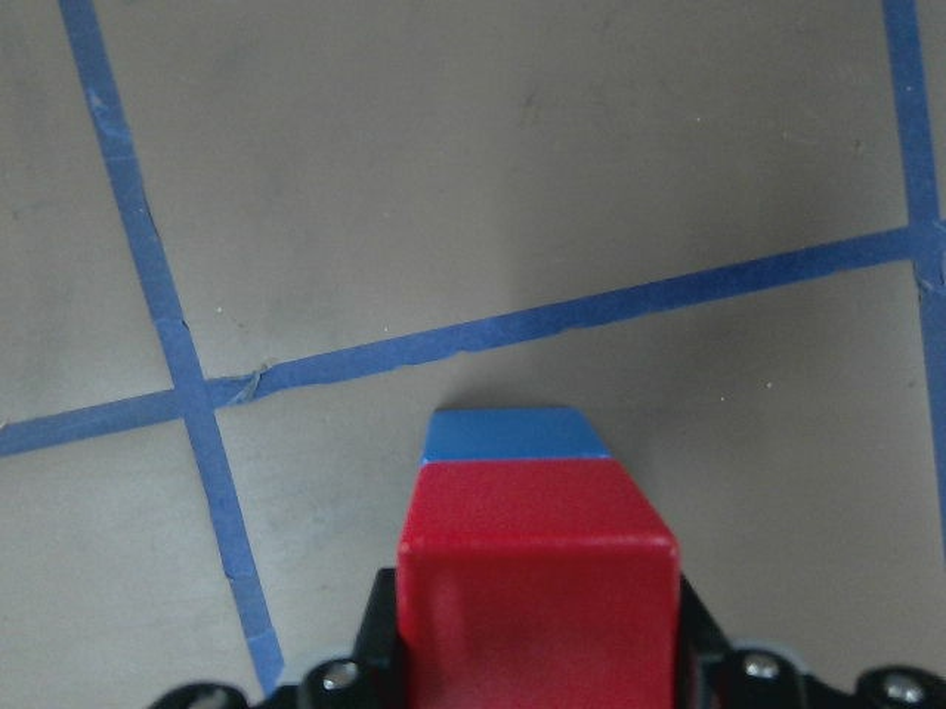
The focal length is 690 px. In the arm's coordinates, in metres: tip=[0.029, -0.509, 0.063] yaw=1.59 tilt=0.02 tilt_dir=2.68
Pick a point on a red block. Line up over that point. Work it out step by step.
Red block: at (540, 593)
Where the gripper would land: (526, 601)
Gap right in the picture ≈ -0.001 m
Gap up in the picture ≈ 0.018 m
Picture right, in the arm's axes = (cos(yaw), sin(yaw)) = (cos(1.59), sin(1.59)) = (-0.019, 1.000)
Picture up, in the arm's axes = (-sin(yaw), cos(yaw)) = (-1.000, -0.019)
Move = gap right × picture right + gap up × picture up = -0.001 × (-0.019, 1.000) + 0.018 × (-1.000, -0.019) = (-0.018, -0.001) m
Target = tip + move = (0.029, -0.509) + (-0.018, -0.001) = (0.011, -0.510) m
Distance to move = √((-0.018)² + (-0.001)²) = 0.018 m
Lined up to begin with (within 0.02 m)? 0.018 < 0.02, so yes
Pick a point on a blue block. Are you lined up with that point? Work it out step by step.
Blue block: at (513, 435)
Where the gripper would land: (526, 601)
Gap right in the picture ≈ 0.000 m
Gap up in the picture ≈ 0.032 m
Picture right, in the arm's axes = (cos(yaw), sin(yaw)) = (cos(1.59), sin(1.59)) = (-0.019, 1.000)
Picture up, in the arm's axes = (-sin(yaw), cos(yaw)) = (-1.000, -0.019)
Move = gap right × picture right + gap up × picture up = 0.000 × (-0.019, 1.000) + 0.032 × (-1.000, -0.019) = (-0.032, -0.001) m
Target = tip + move = (0.029, -0.509) + (-0.032, -0.001) = (-0.003, -0.510) m
Distance to move = √((-0.032)² + (-0.001)²) = 0.032 m
Lined up (within 0.02 m)? 0.032 ≥ 0.02, so no
